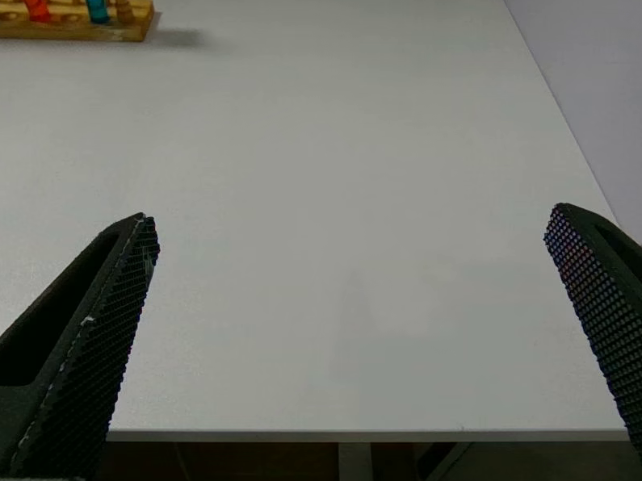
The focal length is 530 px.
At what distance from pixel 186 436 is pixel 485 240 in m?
0.23

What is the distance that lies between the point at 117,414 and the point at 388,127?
306 mm

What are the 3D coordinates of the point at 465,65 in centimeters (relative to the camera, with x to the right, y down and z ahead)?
(14.2, -17.3, 52.4)

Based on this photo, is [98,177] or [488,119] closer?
[98,177]

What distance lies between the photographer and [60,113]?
436 mm

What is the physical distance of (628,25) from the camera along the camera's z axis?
38.8 centimetres

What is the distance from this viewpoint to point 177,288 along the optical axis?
1.077 feet

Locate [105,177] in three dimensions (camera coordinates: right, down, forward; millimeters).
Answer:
(-162, -47, 392)

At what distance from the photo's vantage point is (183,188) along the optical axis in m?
0.39

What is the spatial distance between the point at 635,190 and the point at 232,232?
0.29 metres

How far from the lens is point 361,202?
389 millimetres

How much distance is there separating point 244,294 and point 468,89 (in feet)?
1.00

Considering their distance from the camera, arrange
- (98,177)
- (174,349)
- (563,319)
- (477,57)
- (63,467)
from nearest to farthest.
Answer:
(63,467) → (174,349) → (563,319) → (98,177) → (477,57)

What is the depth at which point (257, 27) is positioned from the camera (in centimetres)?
54.5

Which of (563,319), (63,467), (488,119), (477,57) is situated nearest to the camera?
(63,467)

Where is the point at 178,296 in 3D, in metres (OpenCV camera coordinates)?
(-0.088, 0.035, 0.325)

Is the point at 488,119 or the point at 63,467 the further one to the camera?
the point at 488,119

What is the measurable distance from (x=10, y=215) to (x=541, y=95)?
1.511 feet

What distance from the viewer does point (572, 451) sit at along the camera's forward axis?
377 mm

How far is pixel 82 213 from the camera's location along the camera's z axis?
36.7 centimetres

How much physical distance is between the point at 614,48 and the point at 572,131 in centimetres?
7.7

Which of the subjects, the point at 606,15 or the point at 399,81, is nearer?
the point at 606,15

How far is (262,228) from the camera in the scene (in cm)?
36.6
